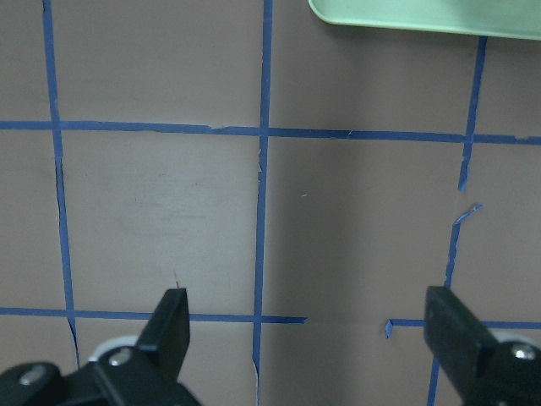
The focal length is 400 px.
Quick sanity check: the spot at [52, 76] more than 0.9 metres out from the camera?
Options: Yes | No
No
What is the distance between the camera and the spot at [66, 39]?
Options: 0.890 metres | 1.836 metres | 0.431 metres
0.431 metres
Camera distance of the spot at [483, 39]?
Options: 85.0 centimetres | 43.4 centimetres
43.4 centimetres
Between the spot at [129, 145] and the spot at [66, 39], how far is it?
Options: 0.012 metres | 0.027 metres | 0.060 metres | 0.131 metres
0.131 metres
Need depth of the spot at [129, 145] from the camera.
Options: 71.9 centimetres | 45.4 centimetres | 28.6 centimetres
45.4 centimetres
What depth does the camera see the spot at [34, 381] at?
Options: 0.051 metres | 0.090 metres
0.090 metres
